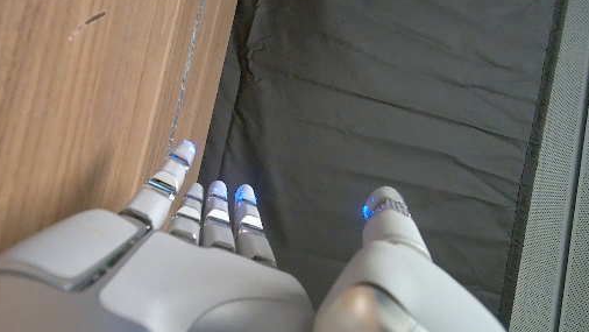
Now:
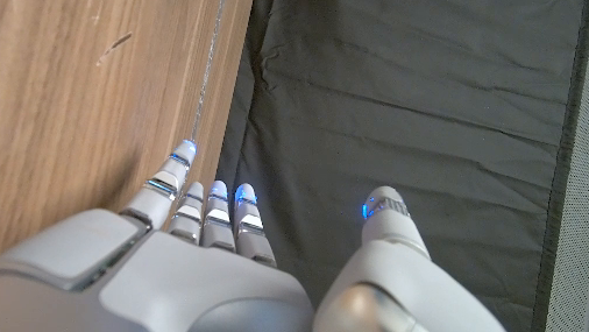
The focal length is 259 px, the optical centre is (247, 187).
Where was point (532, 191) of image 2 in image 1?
[503, 185]
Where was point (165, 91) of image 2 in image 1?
[144, 73]
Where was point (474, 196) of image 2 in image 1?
[450, 189]
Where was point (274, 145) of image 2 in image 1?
[259, 136]
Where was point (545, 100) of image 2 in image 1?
[517, 99]
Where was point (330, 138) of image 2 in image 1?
[313, 130]
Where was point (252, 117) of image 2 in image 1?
[237, 108]
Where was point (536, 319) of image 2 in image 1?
[503, 306]
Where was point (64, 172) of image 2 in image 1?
[36, 142]
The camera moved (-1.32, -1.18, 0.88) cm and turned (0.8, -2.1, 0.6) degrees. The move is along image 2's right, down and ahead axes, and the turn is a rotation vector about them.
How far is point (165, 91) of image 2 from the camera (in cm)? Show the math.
Match in image 1: (144, 73)
Lens distortion: small, but non-square pixels can throw off triangulation
Depth by eye ≈ 22.8 cm
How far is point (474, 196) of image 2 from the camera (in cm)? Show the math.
Match in image 1: (450, 189)
Lens distortion: small
Corrected for the turn = (450, 189) rotated by (-0.8, 2.1, -0.6) degrees = (466, 190)
Parallax in x = 466 - 474 = -8 px, too small to triangulate
Depth by eye ≈ 60.9 cm
